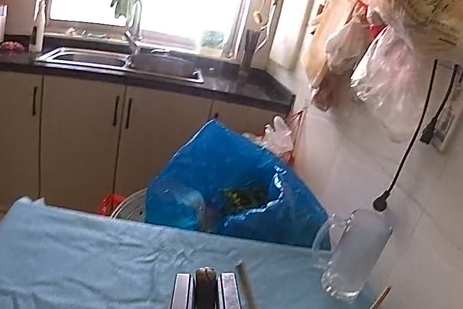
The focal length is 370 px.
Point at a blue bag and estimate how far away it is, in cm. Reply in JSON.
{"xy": [191, 196], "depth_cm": 91.7}
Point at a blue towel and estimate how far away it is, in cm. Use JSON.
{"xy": [62, 287], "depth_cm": 49.8}
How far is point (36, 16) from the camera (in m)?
1.589
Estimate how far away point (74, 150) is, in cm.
156.9
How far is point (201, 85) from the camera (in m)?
1.509
